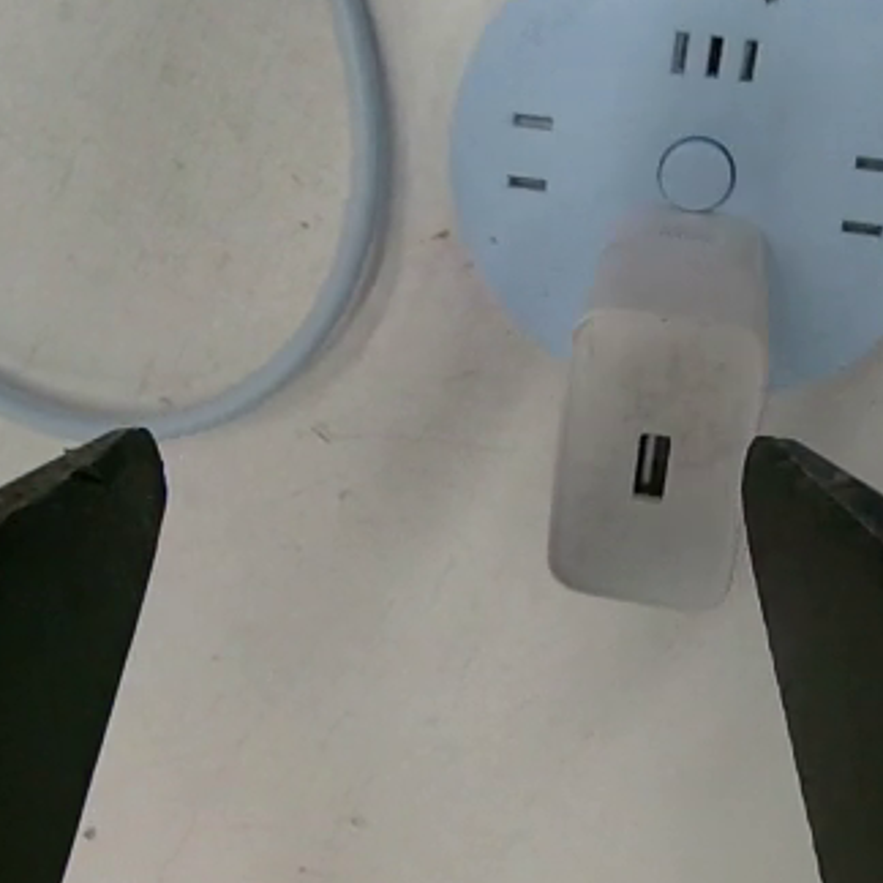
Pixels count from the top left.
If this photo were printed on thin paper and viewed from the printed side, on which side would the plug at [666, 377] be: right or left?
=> Right.
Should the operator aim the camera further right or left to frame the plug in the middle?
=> Right.
